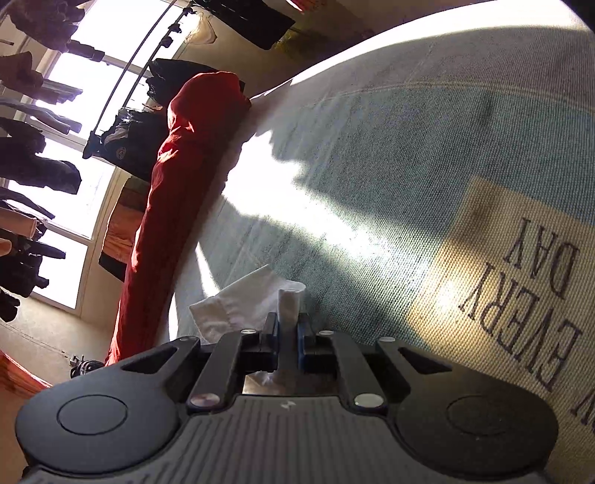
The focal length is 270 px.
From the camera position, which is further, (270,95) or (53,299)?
(53,299)

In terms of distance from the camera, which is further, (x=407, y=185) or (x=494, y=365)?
(x=407, y=185)

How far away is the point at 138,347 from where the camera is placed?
734 millimetres

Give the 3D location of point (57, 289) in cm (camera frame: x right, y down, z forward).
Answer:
(-230.8, 33.3, 205.0)

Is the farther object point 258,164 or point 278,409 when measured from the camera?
point 258,164

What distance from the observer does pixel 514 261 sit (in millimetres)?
80

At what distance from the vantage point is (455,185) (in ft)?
0.37

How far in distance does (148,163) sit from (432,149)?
4.693 feet

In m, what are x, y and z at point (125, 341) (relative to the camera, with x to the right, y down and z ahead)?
(-0.500, 0.265, 0.721)

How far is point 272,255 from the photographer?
247 mm

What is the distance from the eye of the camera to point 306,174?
248 mm

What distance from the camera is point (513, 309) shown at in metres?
0.07

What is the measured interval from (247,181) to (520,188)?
37.0 cm

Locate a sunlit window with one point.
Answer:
(93,123)

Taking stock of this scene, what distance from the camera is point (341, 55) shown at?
321 millimetres

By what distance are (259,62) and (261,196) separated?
7.028ft

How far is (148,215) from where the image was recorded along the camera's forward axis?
0.66 metres

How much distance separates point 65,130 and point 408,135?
6.954 feet
